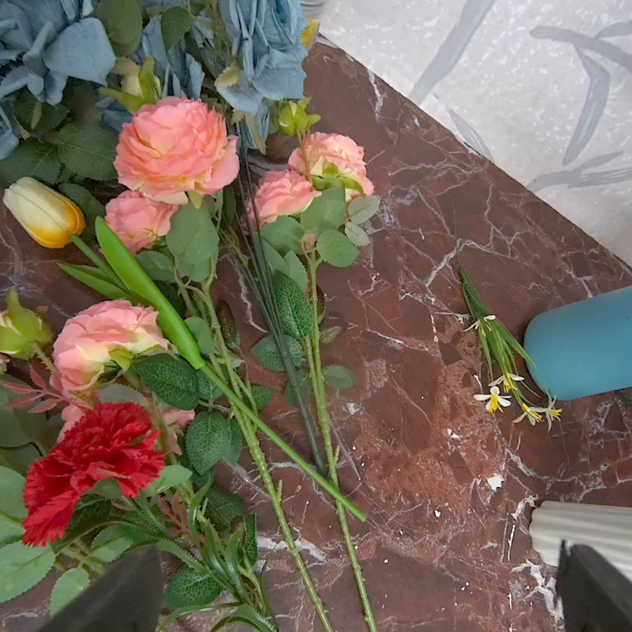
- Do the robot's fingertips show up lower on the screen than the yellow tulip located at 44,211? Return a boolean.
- true
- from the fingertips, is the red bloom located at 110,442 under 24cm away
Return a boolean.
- true
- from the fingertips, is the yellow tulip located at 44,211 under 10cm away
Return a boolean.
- false
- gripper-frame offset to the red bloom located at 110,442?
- left by 12.7cm, then down by 5.3cm, then forward by 10.3cm
